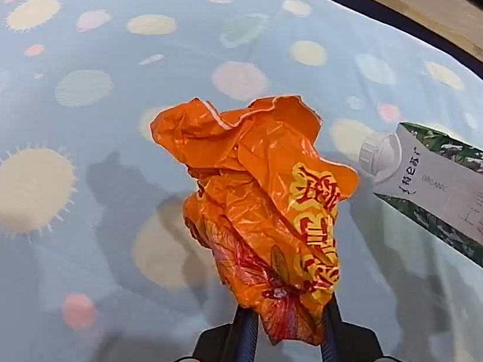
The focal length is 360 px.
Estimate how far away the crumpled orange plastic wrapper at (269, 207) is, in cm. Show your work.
True size ≈ 5.0 cm
Edge pixels: (208, 248), (338, 163)
Size in pixels = √((338 − 208)² + (248 − 163)²) = 155 px
Distance from the camera = focal length × true size ÷ size in pixels = 360 × 5.0 ÷ 155 = 11.6 cm
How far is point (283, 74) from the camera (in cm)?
29.8
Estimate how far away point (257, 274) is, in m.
0.104
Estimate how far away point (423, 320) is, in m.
0.218
